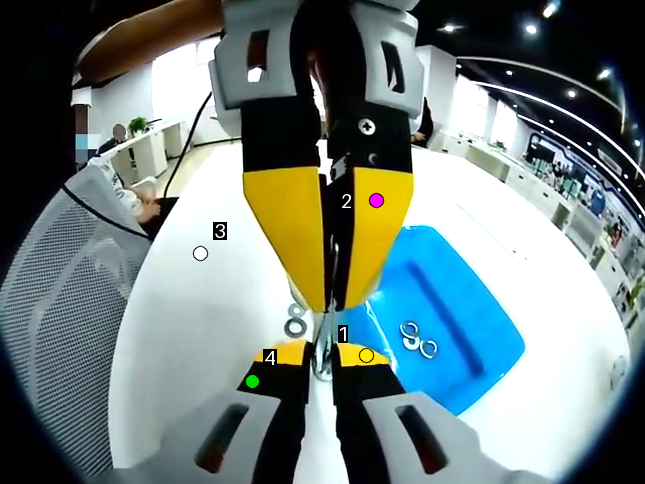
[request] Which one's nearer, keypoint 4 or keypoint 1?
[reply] Keypoint 4
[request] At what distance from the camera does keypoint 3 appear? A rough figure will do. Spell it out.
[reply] Twenty-three centimetres
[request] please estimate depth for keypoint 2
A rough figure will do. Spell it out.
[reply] Six centimetres
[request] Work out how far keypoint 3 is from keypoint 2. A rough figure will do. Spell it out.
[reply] Twenty-four centimetres
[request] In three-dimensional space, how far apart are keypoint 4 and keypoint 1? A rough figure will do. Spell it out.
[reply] Five centimetres
